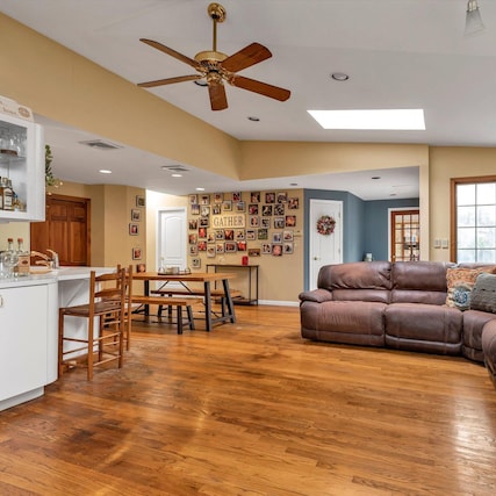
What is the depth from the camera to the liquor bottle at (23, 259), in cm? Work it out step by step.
Opposite edges: (22, 238), (19, 276)
True span parallel to the image plane ≈ 31.1 cm
Apparent span = √((22 - 19)² + (276 - 238)²) = 38 px
Focal length ≈ 380 px
Depth = focal length × true span / apparent span = 380 × 31.1 / 38 = 311.0 cm
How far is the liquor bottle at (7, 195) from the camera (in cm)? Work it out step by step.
Opposite edges: (5, 177), (9, 210)
True span parallel to the image plane ≈ 25.2 cm
Apparent span = √((9 - 5)² + (210 - 177)²) = 33 px
Depth = focal length × true span / apparent span = 380 × 25.2 / 33 = 290.2 cm
